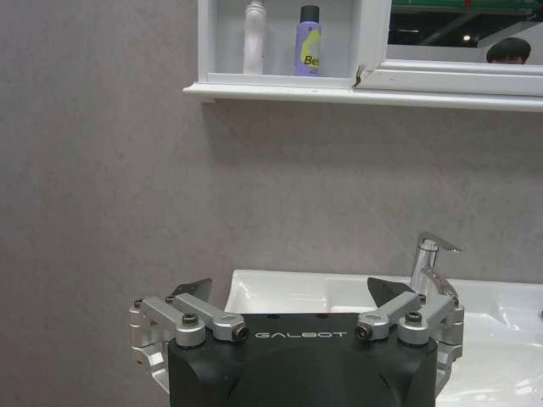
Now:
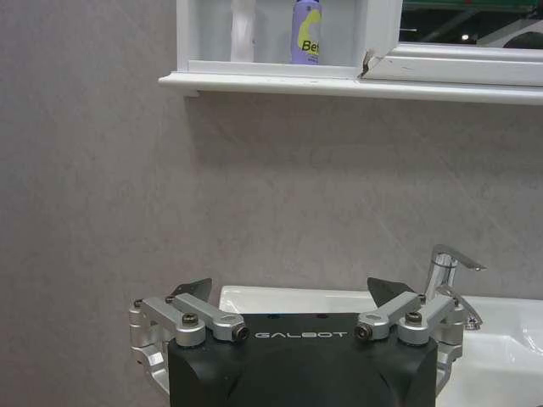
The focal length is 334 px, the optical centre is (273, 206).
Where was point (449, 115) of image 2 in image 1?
[433, 119]
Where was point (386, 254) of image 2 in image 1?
[379, 242]
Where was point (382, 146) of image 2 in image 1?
[374, 146]
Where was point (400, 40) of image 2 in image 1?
[388, 55]
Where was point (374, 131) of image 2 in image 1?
[368, 133]
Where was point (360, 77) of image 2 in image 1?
[353, 87]
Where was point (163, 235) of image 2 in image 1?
[181, 224]
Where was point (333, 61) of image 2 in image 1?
[331, 72]
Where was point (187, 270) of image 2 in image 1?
[203, 256]
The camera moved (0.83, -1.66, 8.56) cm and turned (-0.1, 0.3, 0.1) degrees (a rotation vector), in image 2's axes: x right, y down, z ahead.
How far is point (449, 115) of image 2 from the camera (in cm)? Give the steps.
Same point in image 1: (433, 119)
Lens distortion: small
Corrected for the turn = (433, 119) rotated by (0.1, -0.3, -0.1) degrees = (431, 118)
Disparity in x = 431 - 449 = -18 px
Pixels from centre = 431 - 273 = 158 px
Depth = (focal length * move right - pixels from centre * move ahead) / disparity = (334 * 0.83 - 158 * 8.56) / (-18) = (277.22 - 1352.48) / (-18) = -1075.26 / (-18) = 59.7 cm
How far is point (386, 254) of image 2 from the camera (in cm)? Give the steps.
Same point in image 1: (379, 242)
Lens distortion: small
Corrected for the turn = (379, 242) rotated by (0.1, -0.3, -0.1) degrees = (377, 241)
Disparity in y = 241 - 254 = -13 px
Pixels from centre = 241 - 206 = 35 px
Depth = (focal length * move down - pixels from centre * move ahead) / disparity = (334 * (-1.66) - 35 * 8.56) / (-13) = (-554.44 - 299.6) / (-13) = -854.04 / (-13) = 65.7 cm
